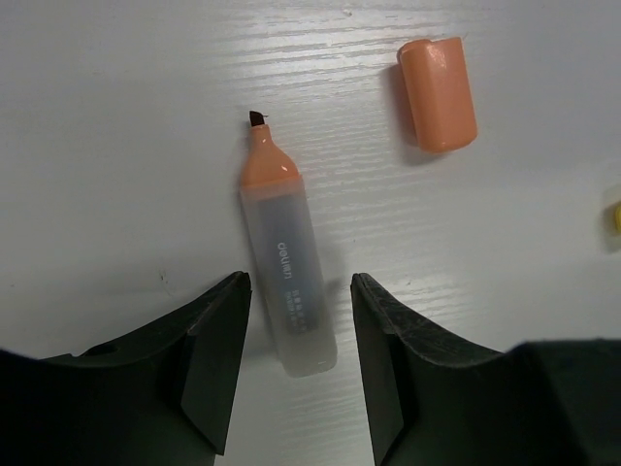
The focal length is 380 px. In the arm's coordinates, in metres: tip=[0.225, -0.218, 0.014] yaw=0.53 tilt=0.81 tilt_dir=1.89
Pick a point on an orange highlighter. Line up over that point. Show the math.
Orange highlighter: pixel (277, 213)
Going straight down, the gripper lands at: (297, 279)
Gap right in the image ≈ -0.008 m
Gap up in the image ≈ 0.027 m
Image right, in the arm's axes = (cos(yaw), sin(yaw)) = (cos(0.53), sin(0.53)) = (0.863, 0.506)
Image up, in the arm's axes = (-sin(yaw), cos(yaw)) = (-0.506, 0.863)
Move = gap right × image right + gap up × image up = -0.008 × (0.863, 0.506) + 0.027 × (-0.506, 0.863) = (-0.021, 0.019) m
Goal = tip + move = (0.225, -0.218) + (-0.021, 0.019) = (0.204, -0.199) m
Distance to move = √((-0.021)² + 0.019²) = 0.028 m
Lined up before the move (within 0.02 m)? 0.028 ≥ 0.02, so no
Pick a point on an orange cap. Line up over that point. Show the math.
Orange cap: pixel (434, 70)
Going straight down, the gripper lands at: (297, 279)
Gap right in the image ≈ 0.049 m
Gap up in the image ≈ 0.077 m
Image right, in the arm's axes = (cos(yaw), sin(yaw)) = (cos(0.53), sin(0.53)) = (0.863, 0.506)
Image up, in the arm's axes = (-sin(yaw), cos(yaw)) = (-0.506, 0.863)
Move = gap right × image right + gap up × image up = 0.049 × (0.863, 0.506) + 0.077 × (-0.506, 0.863) = (0.003, 0.091) m
Goal = tip + move = (0.225, -0.218) + (0.003, 0.091) = (0.228, -0.127) m
Distance to move = √(0.003² + 0.091²) = 0.091 m
Lined up before the move (within 0.02 m)? 0.091 ≥ 0.02, so no
